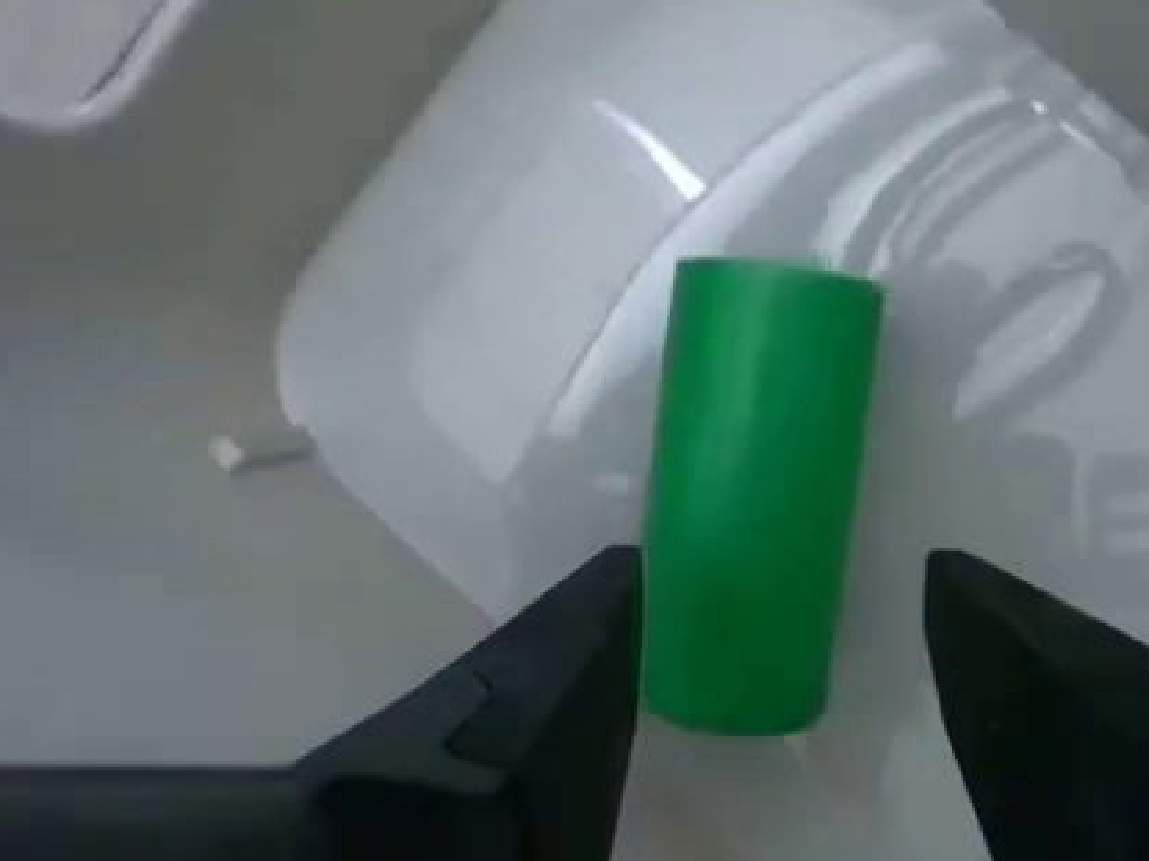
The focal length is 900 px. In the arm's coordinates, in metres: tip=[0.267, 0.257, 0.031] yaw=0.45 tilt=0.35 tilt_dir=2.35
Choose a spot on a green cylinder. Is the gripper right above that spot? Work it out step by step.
Green cylinder: at (760, 494)
Spot straight below the gripper: (787, 587)
Offset right in the image ≈ -0.004 m
Offset up in the image ≈ 0.013 m
Image right, in the arm's axes = (cos(yaw), sin(yaw)) = (cos(0.45), sin(0.45)) = (0.900, 0.435)
Image up, in the arm's axes = (-sin(yaw), cos(yaw)) = (-0.435, 0.900)
Move = offset right × image right + offset up × image up = -0.004 × (0.900, 0.435) + 0.013 × (-0.435, 0.900) = (-0.009, 0.010) m
Goal = tip + move = (0.267, 0.257) + (-0.009, 0.010) = (0.258, 0.267) m
Length of the move = √((-0.009)² + 0.010²) = 0.013 m
Lined up (within 0.02 m)? 0.013 < 0.02, so yes
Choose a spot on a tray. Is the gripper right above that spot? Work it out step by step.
Tray: at (447, 413)
Spot straight below the gripper: (787, 587)
Offset right in the image ≈ -0.057 m
Offset up in the image ≈ 0.024 m
Image right, in the arm's axes = (cos(yaw), sin(yaw)) = (cos(0.45), sin(0.45)) = (0.900, 0.435)
Image up, in the arm's axes = (-sin(yaw), cos(yaw)) = (-0.435, 0.900)
Move = offset right × image right + offset up × image up = -0.057 × (0.900, 0.435) + 0.024 × (-0.435, 0.900) = (-0.062, -0.003) m
Goal = tip + move = (0.267, 0.257) + (-0.062, -0.003) = (0.205, 0.254) m
Length of the move = √((-0.062)² + (-0.003)²) = 0.062 m
Lined up (within 0.02 m)? 0.062 ≥ 0.02, so no
